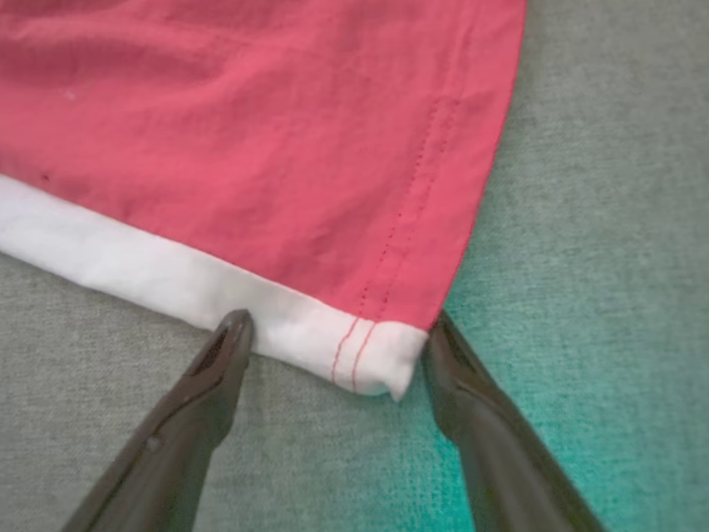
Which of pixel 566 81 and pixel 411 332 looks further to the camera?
pixel 566 81

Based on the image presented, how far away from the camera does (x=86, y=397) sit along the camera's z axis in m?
0.104

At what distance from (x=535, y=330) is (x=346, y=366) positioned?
0.050 metres

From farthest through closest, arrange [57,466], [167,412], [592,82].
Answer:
[592,82]
[57,466]
[167,412]

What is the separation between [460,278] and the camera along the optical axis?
0.112 metres

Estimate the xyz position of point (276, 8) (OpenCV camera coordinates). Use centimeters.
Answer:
(-2.2, -7.4, 12.0)

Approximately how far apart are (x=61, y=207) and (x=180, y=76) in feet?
0.166

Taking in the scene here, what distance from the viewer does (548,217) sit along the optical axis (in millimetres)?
114

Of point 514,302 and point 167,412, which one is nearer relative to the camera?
point 167,412

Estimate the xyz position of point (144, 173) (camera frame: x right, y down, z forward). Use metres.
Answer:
(-0.058, -0.025, 0.111)

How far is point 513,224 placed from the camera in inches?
4.51

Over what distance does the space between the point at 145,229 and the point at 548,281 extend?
0.108 m

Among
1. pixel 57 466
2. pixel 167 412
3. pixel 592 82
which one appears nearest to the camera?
pixel 167 412

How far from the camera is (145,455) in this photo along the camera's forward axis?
0.064 m

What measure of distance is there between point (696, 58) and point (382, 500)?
146mm

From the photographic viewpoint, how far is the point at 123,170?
0.111 meters

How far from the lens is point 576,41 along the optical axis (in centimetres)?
12.3

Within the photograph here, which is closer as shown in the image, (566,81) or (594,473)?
(594,473)

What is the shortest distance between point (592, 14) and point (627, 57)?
0.67 inches

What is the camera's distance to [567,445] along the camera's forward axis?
102 mm

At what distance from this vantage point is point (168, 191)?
0.361 feet

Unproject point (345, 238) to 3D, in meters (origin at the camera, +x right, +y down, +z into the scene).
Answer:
(-0.002, -0.007, 0.107)

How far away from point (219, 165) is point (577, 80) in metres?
0.103
